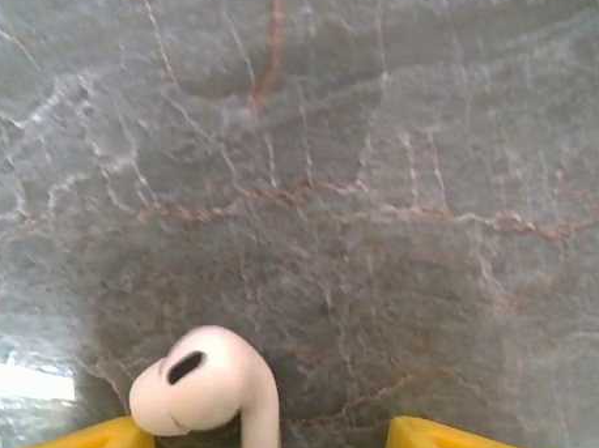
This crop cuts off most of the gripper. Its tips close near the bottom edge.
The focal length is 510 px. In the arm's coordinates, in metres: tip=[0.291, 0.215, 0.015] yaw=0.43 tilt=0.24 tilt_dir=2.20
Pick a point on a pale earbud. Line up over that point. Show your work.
Pale earbud: at (203, 387)
Spot straight below the gripper: (272, 439)
Offset right in the picture ≈ -0.010 m
Offset up in the picture ≈ 0.016 m
Picture right, in the arm's axes = (cos(yaw), sin(yaw)) = (cos(0.43), sin(0.43)) = (0.909, 0.417)
Picture up, in the arm's axes = (-sin(yaw), cos(yaw)) = (-0.417, 0.909)
Move = offset right × picture right + offset up × picture up = -0.010 × (0.909, 0.417) + 0.016 × (-0.417, 0.909) = (-0.016, 0.010) m
New position = tip + move = (0.291, 0.215) + (-0.016, 0.010) = (0.275, 0.225) m
Distance to move = √((-0.016)² + 0.010²) = 0.019 m
Lined up before moving (within 0.02 m)? 0.019 < 0.02, so yes
